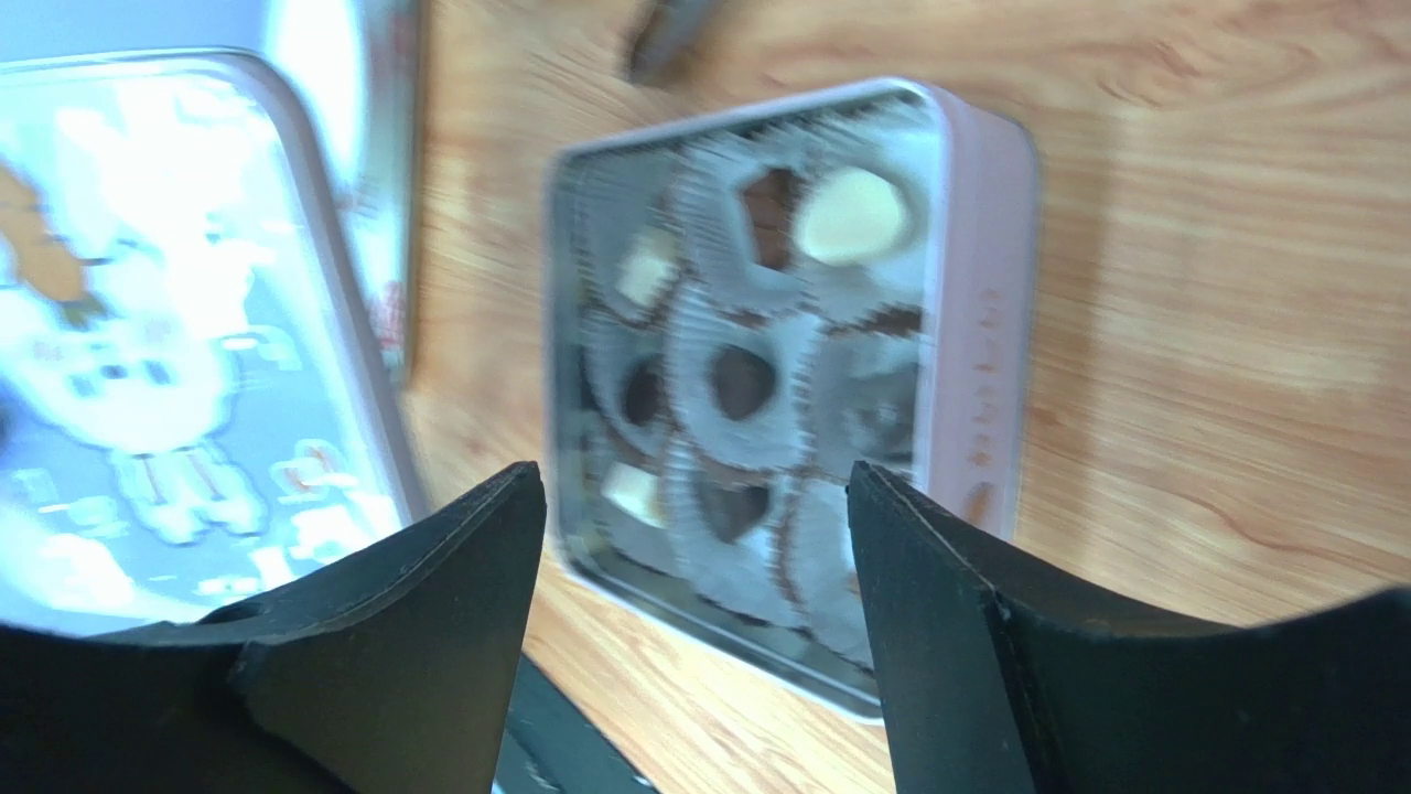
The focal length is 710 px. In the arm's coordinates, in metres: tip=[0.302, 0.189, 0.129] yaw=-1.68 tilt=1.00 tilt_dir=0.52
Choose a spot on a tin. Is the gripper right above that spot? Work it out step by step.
Tin: at (984, 299)
Where the gripper would land: (914, 416)
Error right in the picture ~ 0.022 m
Error up in the picture ~ 0.037 m
Picture right, in the arm's axes = (cos(yaw), sin(yaw)) = (cos(-1.68), sin(-1.68)) = (-0.109, -0.994)
Picture up, in the arm's axes = (-sin(yaw), cos(yaw)) = (0.994, -0.109)
Move = error right * picture right + error up * picture up = 0.022 * (-0.109, -0.994) + 0.037 * (0.994, -0.109) = (0.034, -0.026) m
Target = tip + move = (0.302, 0.189) + (0.034, -0.026) = (0.336, 0.163) m
Distance to move = sqrt(0.034**2 + (-0.026)**2) = 0.043 m
Lined up (within 0.02 m)? 0.043 >= 0.02, so no
